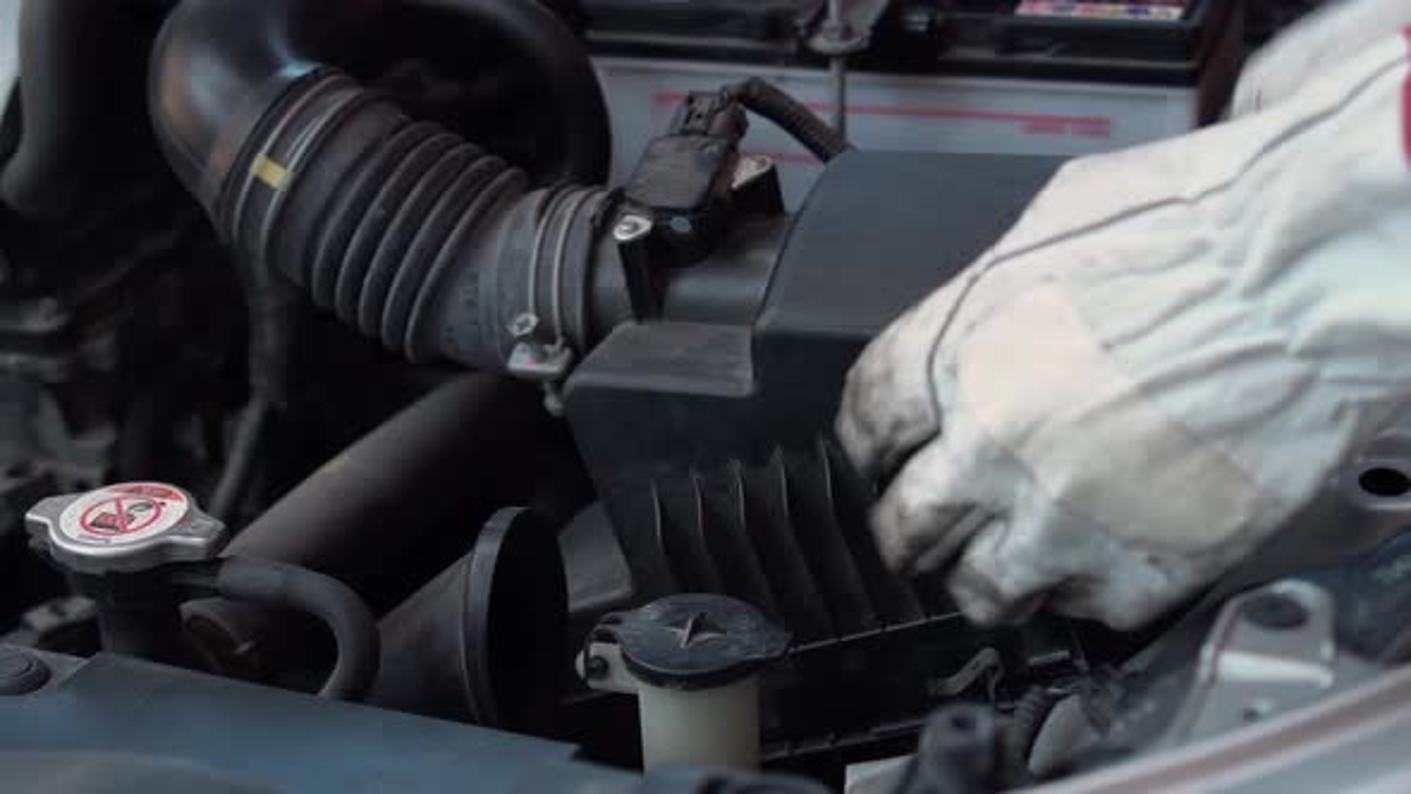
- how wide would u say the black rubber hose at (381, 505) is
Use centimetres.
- Roughly 5.2 centimetres
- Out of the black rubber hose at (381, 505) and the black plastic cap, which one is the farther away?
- The black rubber hose
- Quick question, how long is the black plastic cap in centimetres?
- Roughly 5.6 centimetres
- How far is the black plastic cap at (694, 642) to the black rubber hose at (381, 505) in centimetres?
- Roughly 29.4 centimetres
